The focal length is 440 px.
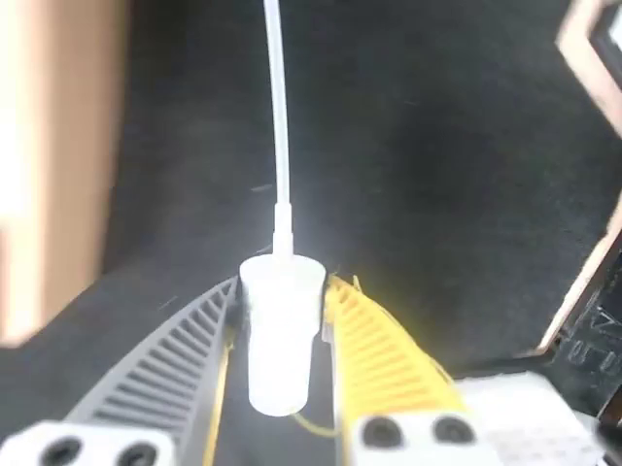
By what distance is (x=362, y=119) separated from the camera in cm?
19.5

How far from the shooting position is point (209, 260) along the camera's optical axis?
0.221 meters

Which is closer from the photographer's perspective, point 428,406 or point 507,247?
point 428,406

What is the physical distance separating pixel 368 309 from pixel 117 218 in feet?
0.493

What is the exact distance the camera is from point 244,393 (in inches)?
9.50

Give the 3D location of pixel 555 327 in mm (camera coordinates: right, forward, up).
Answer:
(124, 216, -49)

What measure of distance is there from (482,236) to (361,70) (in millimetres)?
94

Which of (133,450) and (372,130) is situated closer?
(133,450)

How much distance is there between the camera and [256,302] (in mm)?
125

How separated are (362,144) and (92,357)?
18.6 cm

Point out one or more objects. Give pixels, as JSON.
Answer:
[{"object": "thin dip tube", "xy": [279, 126]}]

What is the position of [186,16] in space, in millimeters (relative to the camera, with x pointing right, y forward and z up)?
(-48, 188, 89)

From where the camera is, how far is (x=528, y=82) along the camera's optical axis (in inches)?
7.27

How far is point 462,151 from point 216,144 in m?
0.110

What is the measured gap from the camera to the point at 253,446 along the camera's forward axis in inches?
9.87

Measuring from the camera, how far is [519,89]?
18.6 cm

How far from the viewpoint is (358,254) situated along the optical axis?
21.5 centimetres

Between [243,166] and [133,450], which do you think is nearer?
[133,450]
